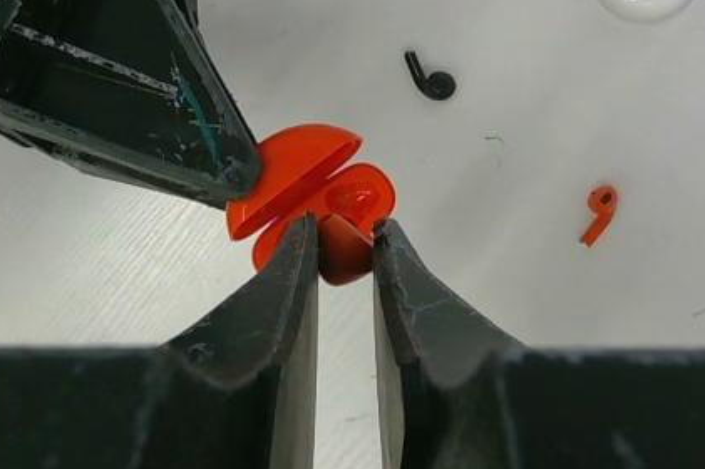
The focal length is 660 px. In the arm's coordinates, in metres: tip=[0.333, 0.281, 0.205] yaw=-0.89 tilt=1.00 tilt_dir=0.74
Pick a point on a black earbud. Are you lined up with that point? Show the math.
Black earbud: at (441, 86)
Spot straight below the gripper: (348, 230)
Gap right in the image ~ 0.031 m
Gap up in the image ~ 0.073 m
Image right, in the arm's axes = (cos(yaw), sin(yaw)) = (cos(-0.89), sin(-0.89)) = (0.629, -0.777)
Image up, in the arm's axes = (-sin(yaw), cos(yaw)) = (0.777, 0.629)
Move = gap right * image right + gap up * image up = 0.031 * (0.629, -0.777) + 0.073 * (0.777, 0.629) = (0.076, 0.022) m
New position = tip + move = (0.333, 0.281) + (0.076, 0.022) = (0.409, 0.303) m
Distance to move = sqrt(0.076**2 + 0.022**2) = 0.079 m
Lined up (within 0.02 m)? 0.079 >= 0.02, so no
